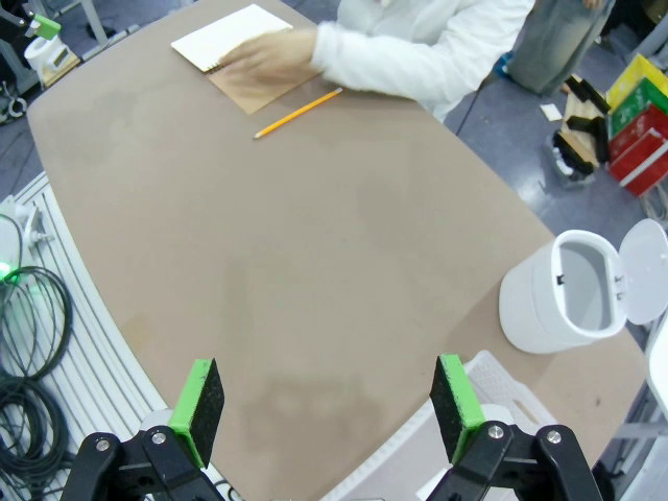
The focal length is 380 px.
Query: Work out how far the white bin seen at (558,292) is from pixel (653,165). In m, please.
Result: I get 1.993 meters.
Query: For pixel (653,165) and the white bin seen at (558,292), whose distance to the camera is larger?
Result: My answer is pixel (653,165).
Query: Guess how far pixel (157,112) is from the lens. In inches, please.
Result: That's 22.6 inches.
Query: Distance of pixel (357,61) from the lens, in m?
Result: Maybe 0.538 meters.
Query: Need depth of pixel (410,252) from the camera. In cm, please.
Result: 52.1 centimeters.
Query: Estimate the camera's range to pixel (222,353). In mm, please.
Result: About 453 millimeters from the camera.
